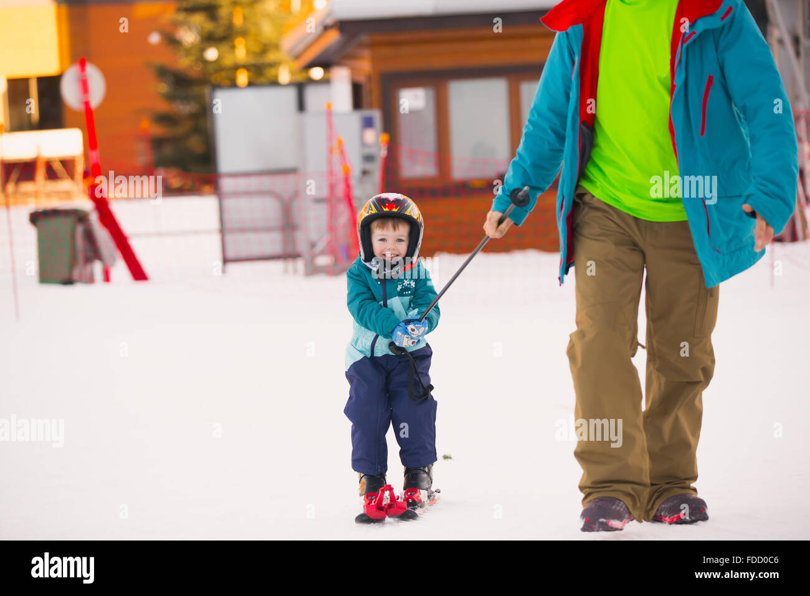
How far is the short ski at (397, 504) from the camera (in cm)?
329.5
